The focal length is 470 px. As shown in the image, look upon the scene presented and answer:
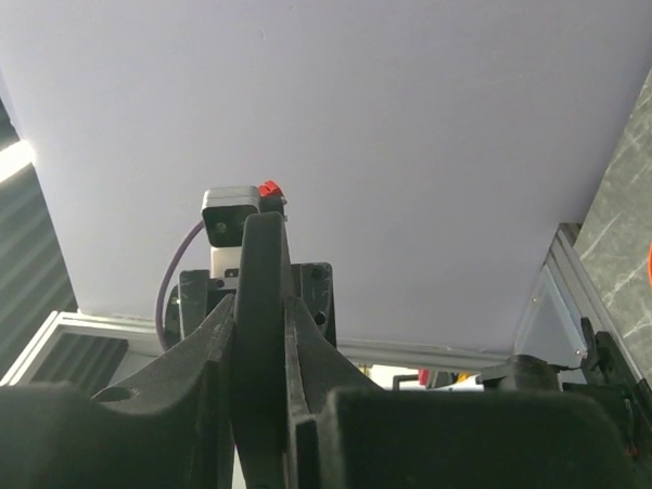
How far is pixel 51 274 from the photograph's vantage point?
2806 millimetres

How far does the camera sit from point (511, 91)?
0.630m

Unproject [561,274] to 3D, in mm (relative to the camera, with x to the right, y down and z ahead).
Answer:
(345, 45, 726)

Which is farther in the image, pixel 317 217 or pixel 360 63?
pixel 317 217

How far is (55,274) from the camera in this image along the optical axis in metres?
2.840

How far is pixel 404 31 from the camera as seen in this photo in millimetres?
595

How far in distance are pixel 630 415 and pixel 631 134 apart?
1.045 ft

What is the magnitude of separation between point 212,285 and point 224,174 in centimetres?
44.3

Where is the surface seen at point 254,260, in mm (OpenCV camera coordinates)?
(-22, 5, 139)

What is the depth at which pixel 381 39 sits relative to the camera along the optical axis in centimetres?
60.3

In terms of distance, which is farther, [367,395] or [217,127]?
[217,127]

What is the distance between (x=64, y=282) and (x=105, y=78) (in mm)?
2720

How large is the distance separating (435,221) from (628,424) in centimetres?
36.0

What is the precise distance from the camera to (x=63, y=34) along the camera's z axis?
629 millimetres

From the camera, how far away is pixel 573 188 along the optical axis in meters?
0.704

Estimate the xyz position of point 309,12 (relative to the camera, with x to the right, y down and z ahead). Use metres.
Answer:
(-0.021, -0.292, 0.589)

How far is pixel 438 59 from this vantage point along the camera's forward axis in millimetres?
611

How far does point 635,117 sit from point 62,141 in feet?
2.645

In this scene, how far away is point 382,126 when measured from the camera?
672 mm

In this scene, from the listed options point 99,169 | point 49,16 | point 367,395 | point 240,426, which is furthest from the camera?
point 99,169

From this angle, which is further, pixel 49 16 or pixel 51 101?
pixel 51 101

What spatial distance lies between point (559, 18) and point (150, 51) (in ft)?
1.707

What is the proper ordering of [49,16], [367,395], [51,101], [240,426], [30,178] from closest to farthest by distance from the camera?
[367,395] < [240,426] < [49,16] < [51,101] < [30,178]
